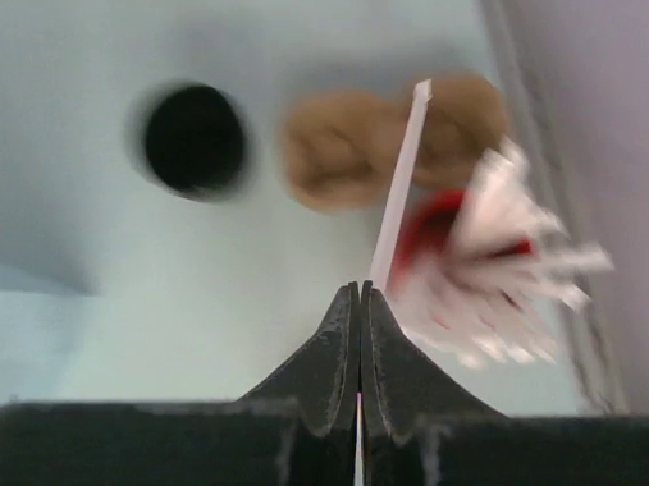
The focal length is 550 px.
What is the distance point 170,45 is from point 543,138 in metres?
0.416

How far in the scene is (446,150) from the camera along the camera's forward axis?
1.708 ft

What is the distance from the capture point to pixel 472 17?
0.592 meters

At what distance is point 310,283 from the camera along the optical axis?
1.844 feet

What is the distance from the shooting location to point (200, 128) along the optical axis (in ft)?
1.546

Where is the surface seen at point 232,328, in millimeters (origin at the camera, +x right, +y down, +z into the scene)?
(-90, 84, 558)

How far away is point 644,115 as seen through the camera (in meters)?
0.448

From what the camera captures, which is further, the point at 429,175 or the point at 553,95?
the point at 553,95

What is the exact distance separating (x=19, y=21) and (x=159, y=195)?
237 mm

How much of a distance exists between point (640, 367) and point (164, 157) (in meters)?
0.505

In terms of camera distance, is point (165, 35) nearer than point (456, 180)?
No

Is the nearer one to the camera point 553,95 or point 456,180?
point 456,180

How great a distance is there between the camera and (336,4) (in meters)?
0.593

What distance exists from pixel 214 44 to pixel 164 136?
0.175 meters

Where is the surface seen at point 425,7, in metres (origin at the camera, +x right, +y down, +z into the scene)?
(0.111, -0.259, 0.593)

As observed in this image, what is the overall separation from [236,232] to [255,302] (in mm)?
74

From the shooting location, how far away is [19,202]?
0.572 metres

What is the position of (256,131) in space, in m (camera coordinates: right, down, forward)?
(-0.069, -0.116, 0.578)

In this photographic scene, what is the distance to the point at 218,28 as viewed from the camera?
0.590 m

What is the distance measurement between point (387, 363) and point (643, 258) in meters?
0.502

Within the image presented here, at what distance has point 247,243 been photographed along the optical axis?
0.566 metres
